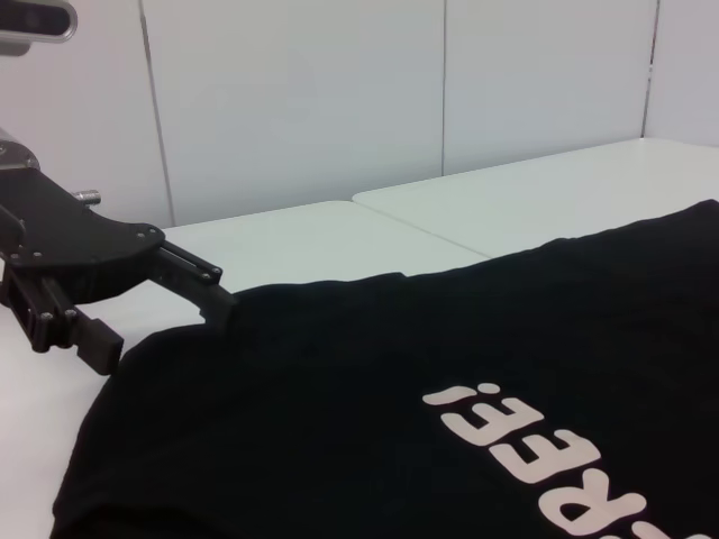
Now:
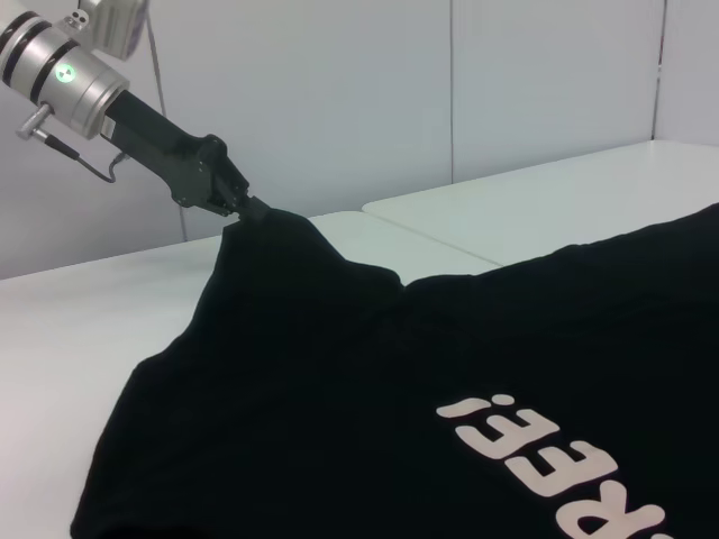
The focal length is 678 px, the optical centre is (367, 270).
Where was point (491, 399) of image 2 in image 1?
[477, 387]
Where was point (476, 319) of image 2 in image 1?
[464, 309]
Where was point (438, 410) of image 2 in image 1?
[424, 397]
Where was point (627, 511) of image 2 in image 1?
[609, 499]
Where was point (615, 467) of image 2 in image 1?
[598, 456]
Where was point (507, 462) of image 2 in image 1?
[491, 449]
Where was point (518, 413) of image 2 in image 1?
[503, 402]
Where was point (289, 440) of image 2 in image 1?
[275, 424]
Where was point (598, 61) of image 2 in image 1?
[591, 57]
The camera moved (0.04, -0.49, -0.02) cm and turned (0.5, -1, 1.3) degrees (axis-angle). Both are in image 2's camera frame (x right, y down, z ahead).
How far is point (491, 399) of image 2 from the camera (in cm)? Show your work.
Match in image 1: (477, 387)
Lens distortion: small
With the camera's turn undone = (477, 387) rotated by (-0.5, 1, -1.3) degrees = (492, 391)
Disparity in y = 391 - 399 = -8 px, too small to triangulate
Depth ≈ 43.7 cm
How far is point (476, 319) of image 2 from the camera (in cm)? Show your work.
Match in image 1: (464, 309)
Lens distortion: small
With the camera's turn undone = (464, 309) rotated by (-0.5, 1, -1.3) degrees = (477, 313)
Disparity in y = 313 - 319 = -6 px, too small to triangulate
Depth ≈ 54.5 cm
